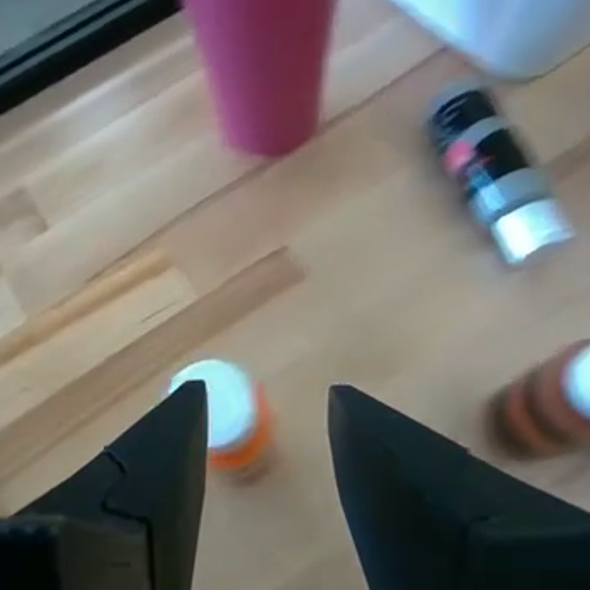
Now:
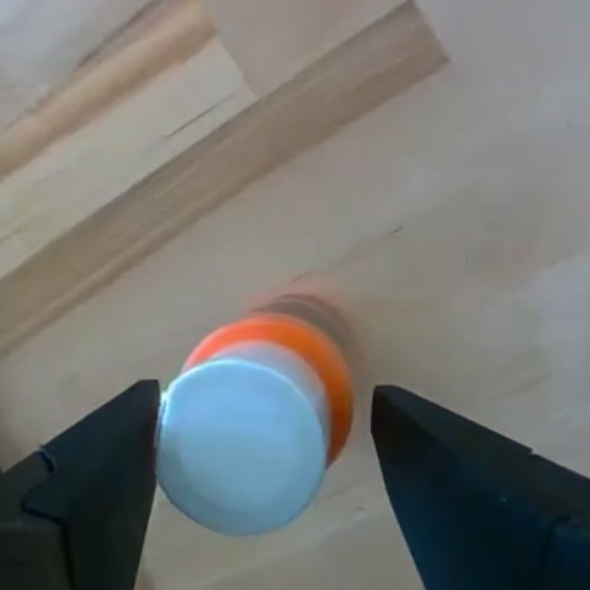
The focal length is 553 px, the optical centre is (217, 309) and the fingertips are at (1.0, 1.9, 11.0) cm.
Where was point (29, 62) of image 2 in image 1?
[55, 279]
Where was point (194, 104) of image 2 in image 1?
[161, 301]
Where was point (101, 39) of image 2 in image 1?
[103, 267]
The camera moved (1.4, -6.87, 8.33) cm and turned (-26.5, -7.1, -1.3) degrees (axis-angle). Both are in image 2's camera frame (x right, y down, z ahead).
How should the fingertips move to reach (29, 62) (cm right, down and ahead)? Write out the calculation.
Match in image 1: (55, 279)
Lens distortion: small
With the camera's turn undone = (55, 279) rotated by (26.5, 7.1, 1.3) degrees = (114, -4)
Parallax in x = 114 - 29 = 85 px
Pixels from centre = 114 - 217 = -103 px
Depth = (focal length · move right - pixels from centre · move ahead) / parallax = (553 · 1.4 - (-103) · 8.33) / 85 = (774.2 - (-857.99)) / 85 = 1632.19 / 85 = 19.2 cm
Right of the camera = (x - centre x) · depth / focal length = (29 - 217) · 19.2 / 553 = -6.5 cm
Down from the camera = (y - centre y) · depth / focal length = (62 - 309) · 19.2 / 553 = -8.6 cm
From the fingertips = (right, down, depth) - fingertips = (-6.5, -8.6, 19.2) - (1.0, 1.9, 11.0) = (-7.5, -10.5, 8.2) cm
Would the fingertips close on that exact spot? no
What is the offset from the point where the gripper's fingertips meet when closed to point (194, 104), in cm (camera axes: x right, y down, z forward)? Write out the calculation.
Match in image 1: (161, 301)
Lens distortion: small
With the camera's turn undone = (161, 301) rotated by (26.5, 7.1, 1.3) degrees = (232, 23)
Parallax in y = 23 - 104 = -81 px
Pixels from centre = 23 - 309 = -286 px
Depth = (focal length · move down - pixels from centre · move ahead) / parallax = (553 · (-6.87) - (-286) · 8.33) / (-81) = (-3799.11 - (-2382.38)) / (-81) = -1416.73 / (-81) = 17.5 cm
Right of the camera = (x - centre x) · depth / focal length = (194 - 217) · 17.5 / 553 = -0.7 cm
Down from the camera = (y - centre y) · depth / focal length = (104 - 309) · 17.5 / 553 = -6.5 cm
From the fingertips = (right, down, depth) - fingertips = (-0.7, -6.5, 17.5) - (1.0, 1.9, 11.0) = (-1.7, -8.4, 6.5) cm
Would the fingertips close on that exact spot? no
